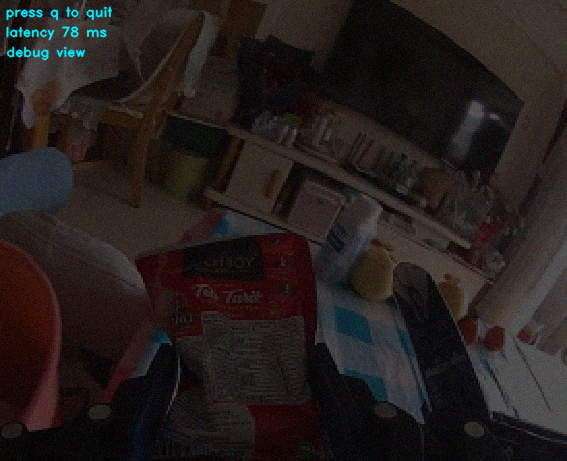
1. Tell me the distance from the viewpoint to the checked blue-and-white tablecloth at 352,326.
389 mm
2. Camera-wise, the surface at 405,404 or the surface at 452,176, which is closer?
the surface at 405,404
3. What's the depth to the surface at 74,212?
1102 mm
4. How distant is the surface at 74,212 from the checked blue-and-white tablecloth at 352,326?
1213 mm
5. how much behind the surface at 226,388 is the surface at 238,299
32 mm
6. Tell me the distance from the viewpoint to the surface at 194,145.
1486 mm
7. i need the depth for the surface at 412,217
1623 mm
